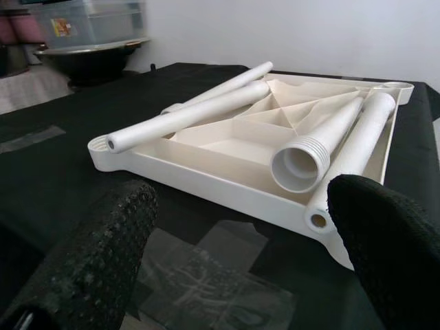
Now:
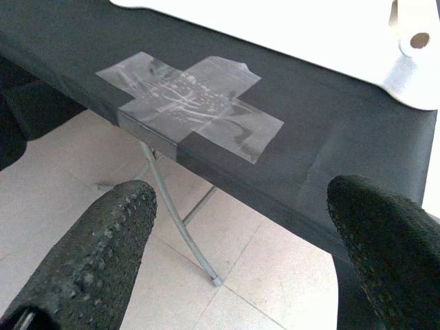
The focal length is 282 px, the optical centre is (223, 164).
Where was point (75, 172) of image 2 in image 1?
hidden
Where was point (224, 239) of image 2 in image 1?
out of view
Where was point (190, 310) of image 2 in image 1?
out of view
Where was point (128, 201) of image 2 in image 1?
on the gripper
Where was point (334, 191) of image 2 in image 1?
on the gripper
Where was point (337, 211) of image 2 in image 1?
on the gripper
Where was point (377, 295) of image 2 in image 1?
on the gripper
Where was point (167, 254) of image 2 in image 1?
out of view
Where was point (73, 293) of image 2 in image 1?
on the gripper
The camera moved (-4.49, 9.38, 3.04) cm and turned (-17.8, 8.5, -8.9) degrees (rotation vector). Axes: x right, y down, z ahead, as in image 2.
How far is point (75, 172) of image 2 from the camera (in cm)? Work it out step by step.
Match in image 1: hidden, so can't triangulate
Estimated depth ~ 96.7 cm
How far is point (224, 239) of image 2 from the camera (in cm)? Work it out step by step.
Match in image 1: out of view, so can't triangulate
Estimated depth ~ 89.5 cm
